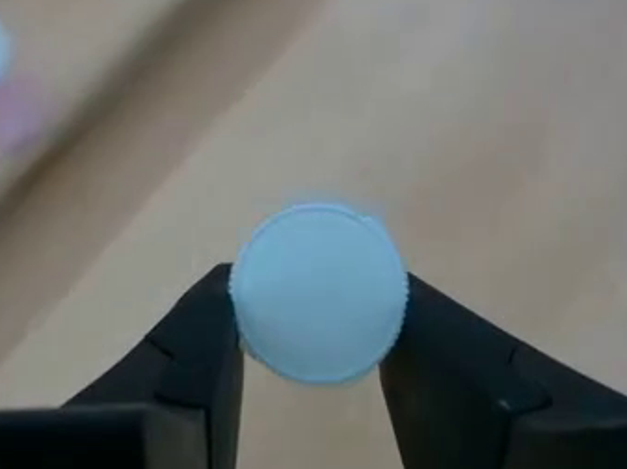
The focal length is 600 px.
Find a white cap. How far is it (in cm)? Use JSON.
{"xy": [319, 276], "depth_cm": 8.8}
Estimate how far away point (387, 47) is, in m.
0.321
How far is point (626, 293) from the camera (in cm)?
29.6
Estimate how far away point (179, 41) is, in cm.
31.6
